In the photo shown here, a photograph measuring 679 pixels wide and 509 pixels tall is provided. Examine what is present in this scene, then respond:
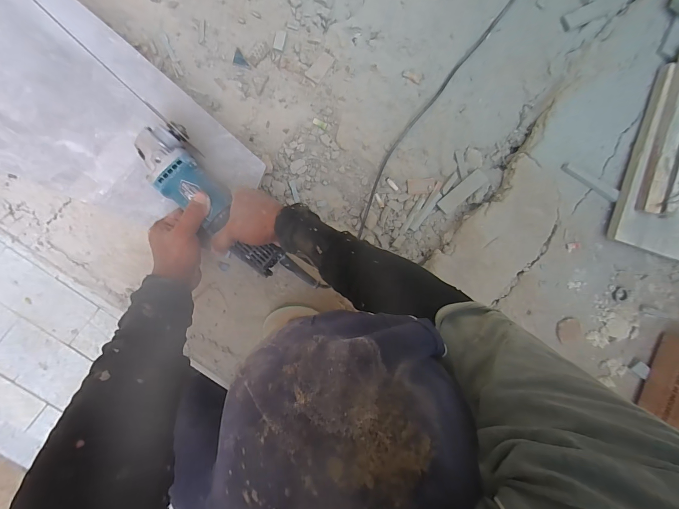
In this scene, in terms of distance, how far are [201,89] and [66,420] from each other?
52.0 cm

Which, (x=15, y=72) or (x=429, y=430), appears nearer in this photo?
(x=429, y=430)

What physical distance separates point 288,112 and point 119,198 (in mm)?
316

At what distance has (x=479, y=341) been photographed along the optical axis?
0.259m

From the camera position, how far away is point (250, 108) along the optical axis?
567 mm

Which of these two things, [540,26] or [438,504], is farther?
[540,26]

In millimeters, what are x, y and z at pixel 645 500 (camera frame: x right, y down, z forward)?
(123, 99, 126)

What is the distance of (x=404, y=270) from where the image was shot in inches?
14.23

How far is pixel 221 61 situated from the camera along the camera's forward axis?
554mm

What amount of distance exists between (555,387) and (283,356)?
17.2 centimetres

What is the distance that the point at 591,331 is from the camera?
0.618 meters

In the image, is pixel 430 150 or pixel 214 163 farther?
pixel 430 150

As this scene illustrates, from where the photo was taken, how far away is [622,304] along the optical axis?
2.041 ft

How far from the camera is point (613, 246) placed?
23.58 inches

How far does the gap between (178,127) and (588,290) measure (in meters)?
0.771

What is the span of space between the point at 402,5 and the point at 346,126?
0.247m

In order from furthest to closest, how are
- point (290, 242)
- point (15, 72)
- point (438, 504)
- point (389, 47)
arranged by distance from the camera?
1. point (389, 47)
2. point (15, 72)
3. point (290, 242)
4. point (438, 504)

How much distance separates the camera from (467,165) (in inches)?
23.90

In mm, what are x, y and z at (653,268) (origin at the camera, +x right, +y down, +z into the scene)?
(634, 27, 628)

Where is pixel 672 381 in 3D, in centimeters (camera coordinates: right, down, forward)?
(64.0, 24.4, 60.0)

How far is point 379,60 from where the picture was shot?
1.890 ft

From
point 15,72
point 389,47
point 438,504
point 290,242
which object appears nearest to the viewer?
point 438,504

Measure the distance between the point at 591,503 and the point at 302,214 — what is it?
1.092ft
